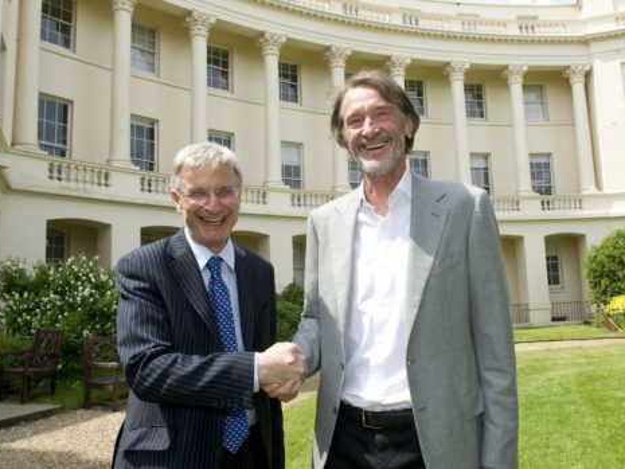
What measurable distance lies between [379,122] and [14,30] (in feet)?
51.5

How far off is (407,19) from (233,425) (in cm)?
2532

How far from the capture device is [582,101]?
2519 centimetres

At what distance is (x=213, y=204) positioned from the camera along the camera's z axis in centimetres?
235

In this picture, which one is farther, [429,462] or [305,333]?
[305,333]

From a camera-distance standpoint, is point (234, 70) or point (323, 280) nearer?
point (323, 280)

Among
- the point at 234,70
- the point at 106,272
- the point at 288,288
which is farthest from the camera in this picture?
the point at 234,70

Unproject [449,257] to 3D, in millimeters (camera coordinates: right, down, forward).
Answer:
(564, 94, 2296)

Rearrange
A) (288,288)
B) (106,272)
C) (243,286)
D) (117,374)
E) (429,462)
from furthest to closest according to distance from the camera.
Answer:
(288,288) → (106,272) → (117,374) → (243,286) → (429,462)

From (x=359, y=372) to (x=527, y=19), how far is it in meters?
29.1

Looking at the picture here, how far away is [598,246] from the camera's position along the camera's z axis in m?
20.4

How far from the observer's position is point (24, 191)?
14.8 m

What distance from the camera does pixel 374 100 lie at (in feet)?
8.09

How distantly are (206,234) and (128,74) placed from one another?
17.2 m

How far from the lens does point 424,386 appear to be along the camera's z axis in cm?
218

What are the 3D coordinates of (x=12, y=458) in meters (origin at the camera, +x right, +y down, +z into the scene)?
(-3.28, 2.46, 6.20)

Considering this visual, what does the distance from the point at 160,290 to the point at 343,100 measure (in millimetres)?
1181

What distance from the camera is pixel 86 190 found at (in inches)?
637

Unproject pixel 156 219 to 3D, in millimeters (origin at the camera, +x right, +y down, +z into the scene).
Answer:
(-4904, -466, 17736)

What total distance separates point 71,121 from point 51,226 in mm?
3438

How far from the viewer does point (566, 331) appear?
683 inches

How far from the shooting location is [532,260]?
23854 millimetres
